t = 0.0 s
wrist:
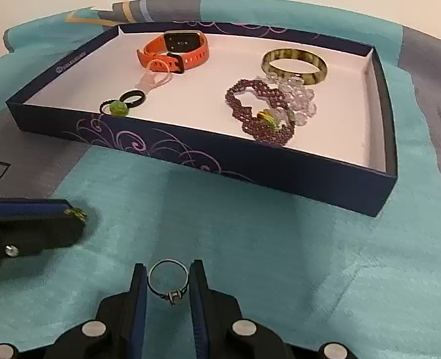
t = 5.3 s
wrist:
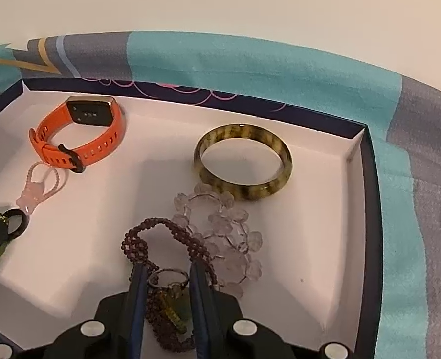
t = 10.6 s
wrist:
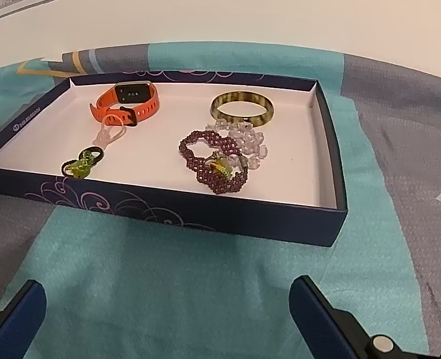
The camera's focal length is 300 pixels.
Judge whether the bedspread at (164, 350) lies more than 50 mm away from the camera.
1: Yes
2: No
1
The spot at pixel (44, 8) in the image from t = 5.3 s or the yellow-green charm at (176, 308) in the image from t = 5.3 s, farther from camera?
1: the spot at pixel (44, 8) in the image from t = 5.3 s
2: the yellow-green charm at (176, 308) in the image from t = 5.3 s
1
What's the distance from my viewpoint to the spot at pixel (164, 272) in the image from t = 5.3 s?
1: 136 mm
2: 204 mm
1
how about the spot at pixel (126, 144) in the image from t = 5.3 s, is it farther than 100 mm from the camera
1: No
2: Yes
2
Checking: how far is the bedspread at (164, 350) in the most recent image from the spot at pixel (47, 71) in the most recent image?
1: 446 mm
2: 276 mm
1
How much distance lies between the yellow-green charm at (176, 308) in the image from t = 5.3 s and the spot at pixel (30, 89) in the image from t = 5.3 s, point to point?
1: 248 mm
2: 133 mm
1
